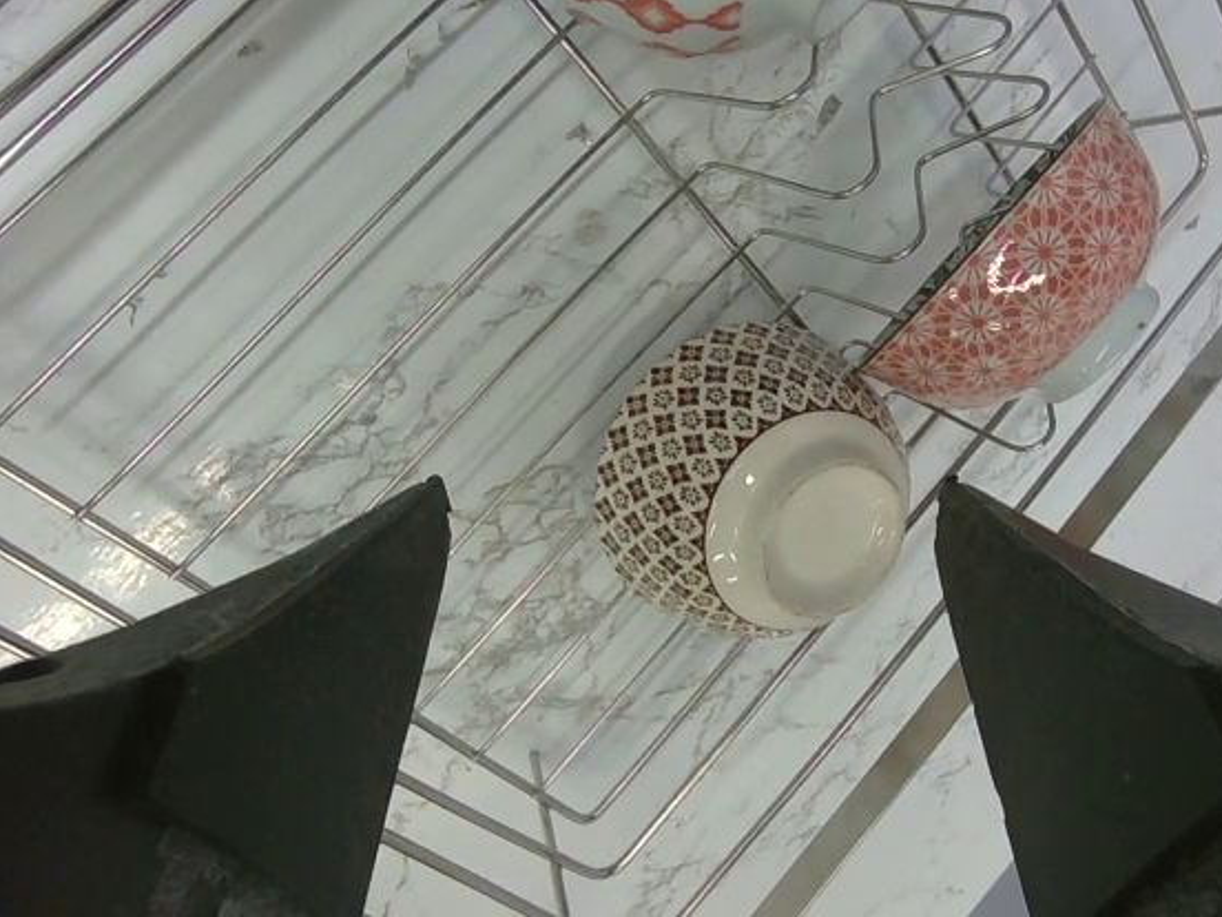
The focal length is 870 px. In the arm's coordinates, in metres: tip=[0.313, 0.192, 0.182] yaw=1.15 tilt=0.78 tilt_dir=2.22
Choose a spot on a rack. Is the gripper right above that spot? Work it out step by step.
Rack: pixel (189, 29)
Spot straight below the gripper: (482, 360)
Gap right in the picture ≈ -0.078 m
Gap up in the picture ≈ 0.102 m
Picture right, in the arm's axes = (cos(yaw), sin(yaw)) = (cos(1.15), sin(1.15)) = (0.408, 0.913)
Picture up, in the arm's axes = (-sin(yaw), cos(yaw)) = (-0.913, 0.408)
Move = gap right × picture right + gap up × picture up = -0.078 × (0.408, 0.913) + 0.102 × (-0.913, 0.408) = (-0.125, -0.030) m
Target = tip + move = (0.313, 0.192) + (-0.125, -0.030) = (0.188, 0.162) m
Distance to move = √((-0.125)² + (-0.030)²) = 0.129 m
Lined up (within 0.02 m)? 0.129 ≥ 0.02, so no
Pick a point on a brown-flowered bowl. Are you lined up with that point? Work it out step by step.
Brown-flowered bowl: pixel (751, 472)
Spot straight below the gripper: (482, 360)
Gap right in the picture ≈ 0.062 m
Gap up in the picture ≈ -0.027 m
Picture right, in the arm's axes = (cos(yaw), sin(yaw)) = (cos(1.15), sin(1.15)) = (0.408, 0.913)
Picture up, in the arm's axes = (-sin(yaw), cos(yaw)) = (-0.913, 0.408)
Move = gap right × picture right + gap up × picture up = 0.062 × (0.408, 0.913) + (-0.027) × (-0.913, 0.408) = (0.050, 0.046) m
Target = tip + move = (0.313, 0.192) + (0.050, 0.046) = (0.363, 0.238) m
Distance to move = √(0.050² + 0.046²) = 0.068 m
Lined up (within 0.02 m)? 0.068 ≥ 0.02, so no
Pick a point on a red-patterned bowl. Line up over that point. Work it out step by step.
Red-patterned bowl: pixel (1041, 297)
Spot straight below the gripper: (482, 360)
Gap right in the picture ≈ 0.129 m
Gap up in the picture ≈ 0.026 m
Picture right, in the arm's axes = (cos(yaw), sin(yaw)) = (cos(1.15), sin(1.15)) = (0.408, 0.913)
Picture up, in the arm's axes = (-sin(yaw), cos(yaw)) = (-0.913, 0.408)
Move = gap right × picture right + gap up × picture up = 0.129 × (0.408, 0.913) + 0.026 × (-0.913, 0.408) = (0.029, 0.128) m
Target = tip + move = (0.313, 0.192) + (0.029, 0.128) = (0.342, 0.320) m
Distance to move = √(0.029² + 0.128²) = 0.131 m
Already lined up (within 0.02 m)? 0.131 ≥ 0.02, so no
